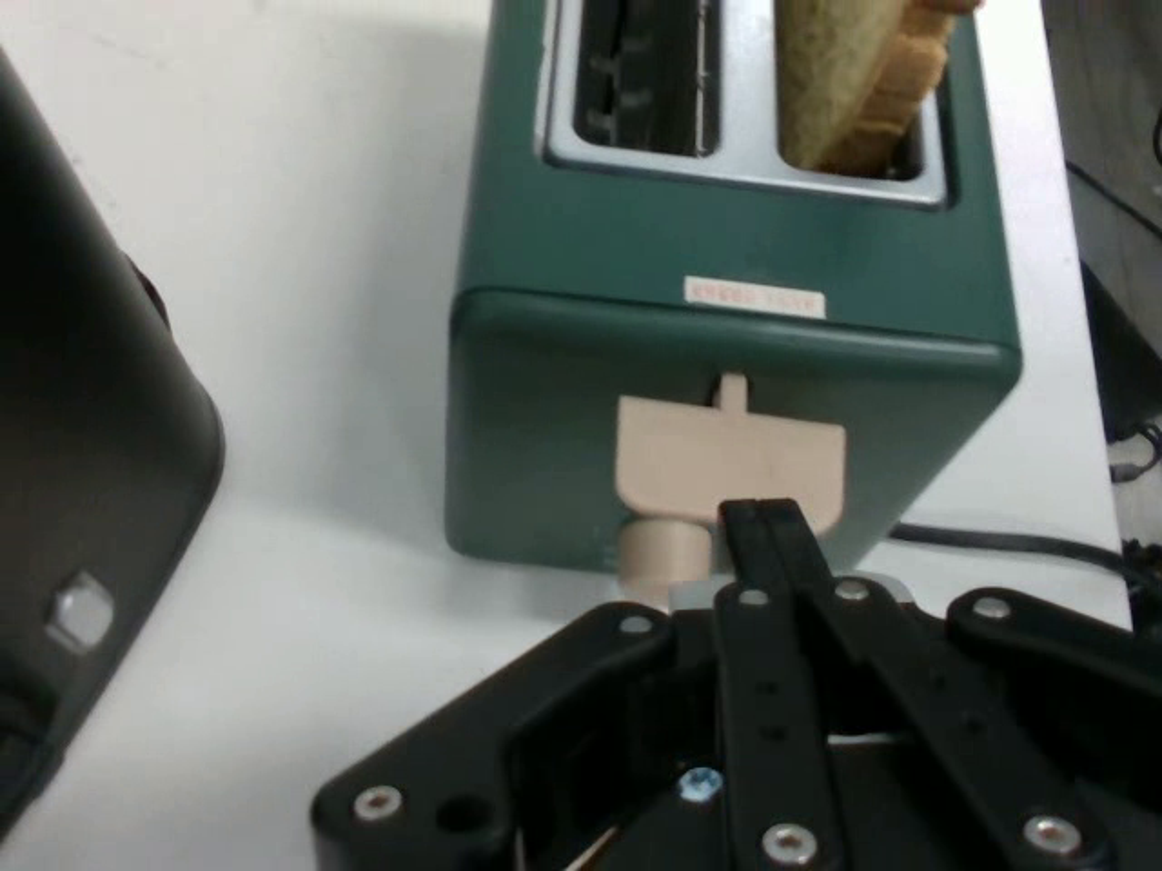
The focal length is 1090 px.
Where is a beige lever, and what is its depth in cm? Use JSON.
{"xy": [699, 456], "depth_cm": 23.9}
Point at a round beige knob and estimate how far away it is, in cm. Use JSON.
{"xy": [652, 550], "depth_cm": 23.3}
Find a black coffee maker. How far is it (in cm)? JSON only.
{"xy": [73, 456], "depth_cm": 28.4}
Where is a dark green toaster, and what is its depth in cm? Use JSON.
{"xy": [565, 418], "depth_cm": 27.0}
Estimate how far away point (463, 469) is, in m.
0.306
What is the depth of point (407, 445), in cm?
40.0
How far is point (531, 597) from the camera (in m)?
0.378
